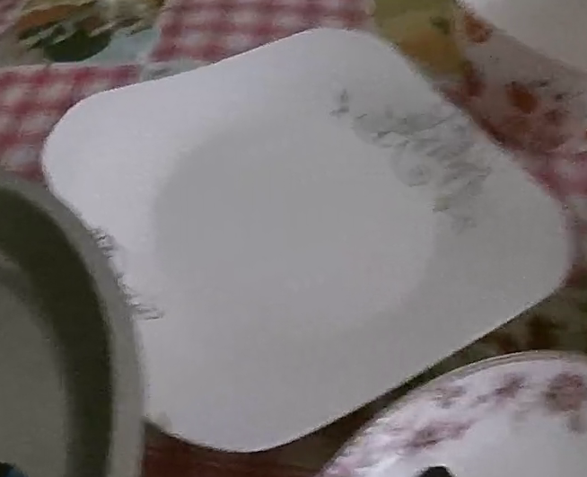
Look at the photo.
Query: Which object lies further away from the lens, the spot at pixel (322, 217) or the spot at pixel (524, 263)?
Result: the spot at pixel (322, 217)
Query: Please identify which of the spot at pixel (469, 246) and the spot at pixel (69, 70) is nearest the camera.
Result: the spot at pixel (469, 246)
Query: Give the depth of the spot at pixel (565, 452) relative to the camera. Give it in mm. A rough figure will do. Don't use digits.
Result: one hundred sixty-one millimetres
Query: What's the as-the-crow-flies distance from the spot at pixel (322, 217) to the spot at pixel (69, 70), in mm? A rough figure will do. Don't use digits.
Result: one hundred eighty millimetres
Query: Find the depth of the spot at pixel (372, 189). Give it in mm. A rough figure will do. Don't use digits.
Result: two hundred twenty-nine millimetres
